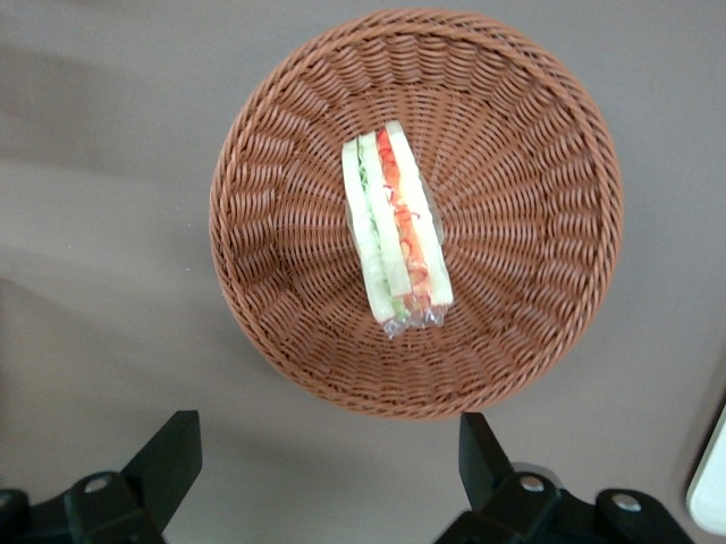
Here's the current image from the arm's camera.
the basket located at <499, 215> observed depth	34.1cm
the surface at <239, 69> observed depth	34.2cm
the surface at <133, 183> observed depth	36.4cm
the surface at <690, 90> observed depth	33.5cm
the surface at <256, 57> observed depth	34.0cm
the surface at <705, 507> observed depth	41.1cm
